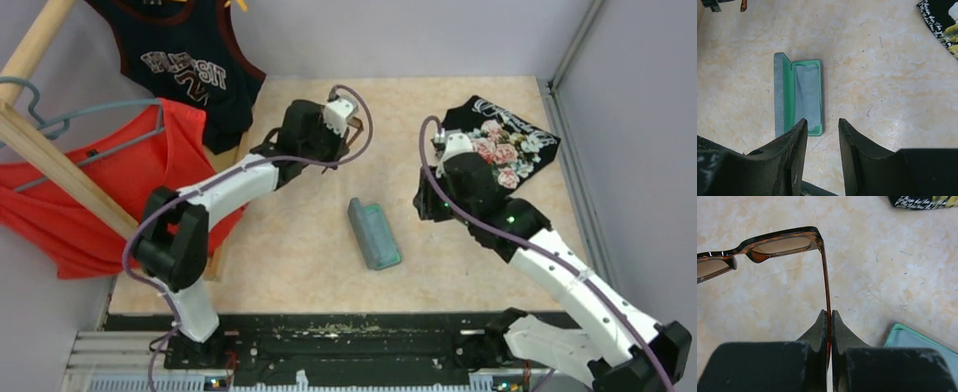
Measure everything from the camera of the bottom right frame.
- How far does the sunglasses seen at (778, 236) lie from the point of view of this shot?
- 0.112 m
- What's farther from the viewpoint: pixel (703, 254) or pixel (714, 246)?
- pixel (714, 246)
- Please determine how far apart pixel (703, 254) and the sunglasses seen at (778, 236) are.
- 0.056 m
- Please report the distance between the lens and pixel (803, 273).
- 0.289 m
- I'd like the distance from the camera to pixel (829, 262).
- 0.292 m
